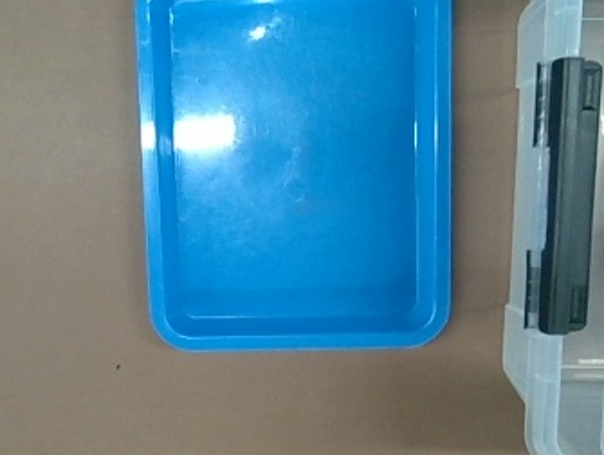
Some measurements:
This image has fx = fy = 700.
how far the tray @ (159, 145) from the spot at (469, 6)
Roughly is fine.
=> Roughly 12 in
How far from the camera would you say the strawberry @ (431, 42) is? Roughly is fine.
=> I can't see the strawberry here.
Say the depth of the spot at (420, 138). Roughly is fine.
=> Roughly 25 in
